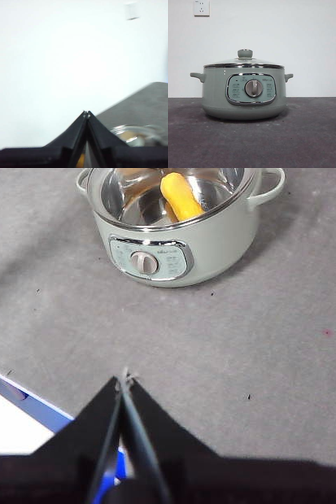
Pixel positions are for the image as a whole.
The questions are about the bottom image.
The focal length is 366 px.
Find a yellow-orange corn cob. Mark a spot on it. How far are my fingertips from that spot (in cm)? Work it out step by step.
Where the fingertips would meet: at (125, 384), depth ~ 13.4 cm
Yellow-orange corn cob: at (180, 196), depth ~ 54.3 cm
Forward = object depth - fingertip depth = 54.3 - 13.4 = 40.9 cm
Right of the fingertips ~ 8.1 cm
Down from the fingertips ~ -20.1 cm
Distance = sqrt(forward**2 + right**2 + down**2) = sqrt(40.9**2 + 8.1**2 + (-20.1)**2) = 46.3 cm
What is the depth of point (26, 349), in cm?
56.9
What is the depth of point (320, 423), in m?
0.407
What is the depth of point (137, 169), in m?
0.579
